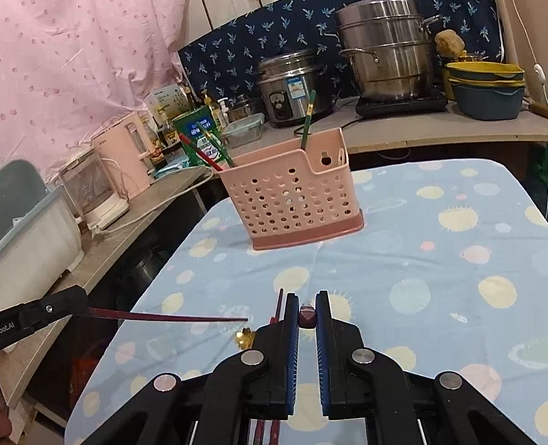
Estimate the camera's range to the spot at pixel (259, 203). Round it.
around 42 cm
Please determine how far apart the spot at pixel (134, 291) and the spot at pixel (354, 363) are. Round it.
around 81 cm
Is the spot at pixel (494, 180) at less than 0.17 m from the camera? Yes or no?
no
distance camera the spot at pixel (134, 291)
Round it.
around 73 cm
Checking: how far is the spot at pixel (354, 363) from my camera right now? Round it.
around 7 cm
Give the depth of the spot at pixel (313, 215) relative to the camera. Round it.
around 41 cm
